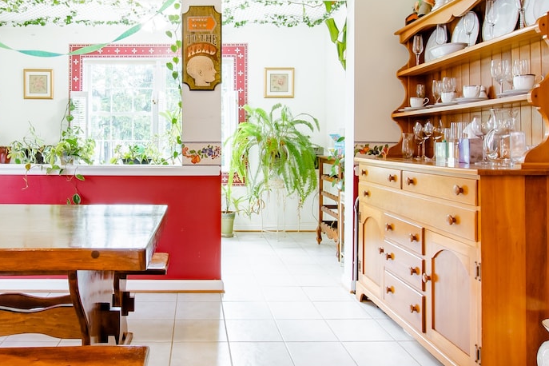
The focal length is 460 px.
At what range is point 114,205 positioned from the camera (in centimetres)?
238

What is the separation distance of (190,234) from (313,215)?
2.52 meters

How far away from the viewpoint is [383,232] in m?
2.94

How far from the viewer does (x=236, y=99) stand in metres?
5.52

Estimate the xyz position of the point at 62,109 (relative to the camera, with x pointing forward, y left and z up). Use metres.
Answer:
(5.38, 2.57, 0.89)

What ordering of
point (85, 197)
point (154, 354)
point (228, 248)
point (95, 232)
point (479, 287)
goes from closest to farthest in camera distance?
point (95, 232)
point (479, 287)
point (154, 354)
point (85, 197)
point (228, 248)

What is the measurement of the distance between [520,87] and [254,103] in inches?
146

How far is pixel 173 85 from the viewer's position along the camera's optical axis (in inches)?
216

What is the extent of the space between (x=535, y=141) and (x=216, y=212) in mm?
2128

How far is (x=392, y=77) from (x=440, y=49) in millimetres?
760

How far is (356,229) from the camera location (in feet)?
11.6

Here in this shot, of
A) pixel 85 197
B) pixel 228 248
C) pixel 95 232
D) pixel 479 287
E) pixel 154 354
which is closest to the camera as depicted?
pixel 95 232

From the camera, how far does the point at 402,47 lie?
351 cm

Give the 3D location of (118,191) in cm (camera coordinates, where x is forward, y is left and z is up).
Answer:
(344, 119, -6)

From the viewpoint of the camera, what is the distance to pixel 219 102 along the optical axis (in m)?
3.47

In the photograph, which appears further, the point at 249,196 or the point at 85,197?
the point at 249,196

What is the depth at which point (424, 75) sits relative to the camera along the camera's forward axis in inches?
133

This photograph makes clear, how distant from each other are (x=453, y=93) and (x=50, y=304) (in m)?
2.45

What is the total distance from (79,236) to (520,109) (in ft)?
7.16

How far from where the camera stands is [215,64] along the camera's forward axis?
135 inches

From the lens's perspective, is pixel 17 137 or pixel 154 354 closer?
pixel 154 354

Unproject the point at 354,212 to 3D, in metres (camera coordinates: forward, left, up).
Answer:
(3.57, -0.59, -0.22)

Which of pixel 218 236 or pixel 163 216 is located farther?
pixel 218 236
